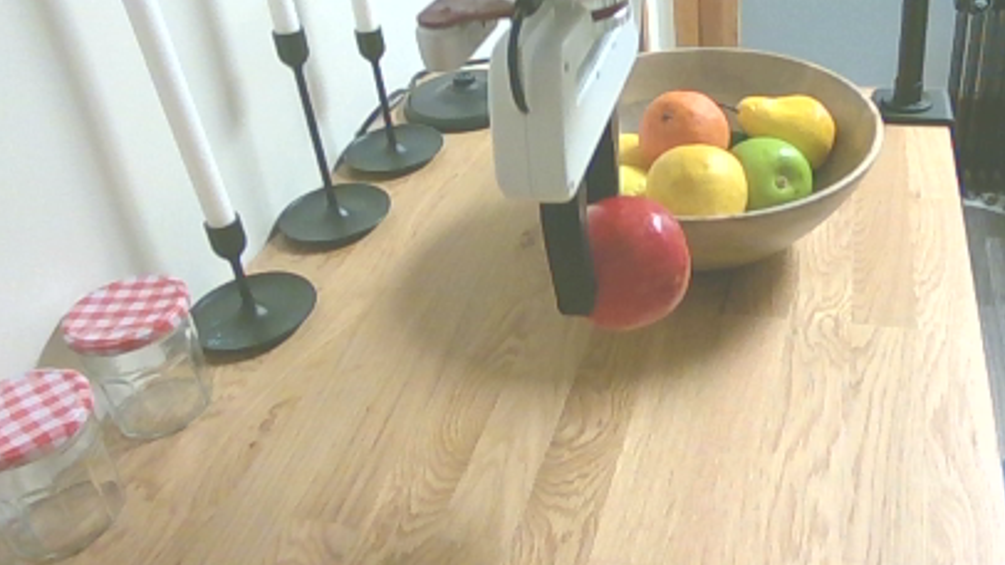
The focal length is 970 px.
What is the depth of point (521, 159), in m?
0.441
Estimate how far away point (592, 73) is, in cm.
49.0
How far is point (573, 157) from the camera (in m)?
0.453
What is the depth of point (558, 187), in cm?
44.6
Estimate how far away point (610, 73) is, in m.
0.530
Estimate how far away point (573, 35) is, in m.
0.447
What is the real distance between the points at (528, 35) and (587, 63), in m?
0.067
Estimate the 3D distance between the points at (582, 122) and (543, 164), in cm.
4.1
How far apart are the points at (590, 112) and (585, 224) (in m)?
0.065
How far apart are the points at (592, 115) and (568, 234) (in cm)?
6.9
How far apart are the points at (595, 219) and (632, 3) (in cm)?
13.4
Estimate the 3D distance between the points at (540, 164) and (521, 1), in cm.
7.4
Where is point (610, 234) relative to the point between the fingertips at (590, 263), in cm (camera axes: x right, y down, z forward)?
1.2, -1.6, 2.5
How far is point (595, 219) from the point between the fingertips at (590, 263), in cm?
3.4
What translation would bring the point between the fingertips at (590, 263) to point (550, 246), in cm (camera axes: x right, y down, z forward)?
-2.0, -1.5, -5.6
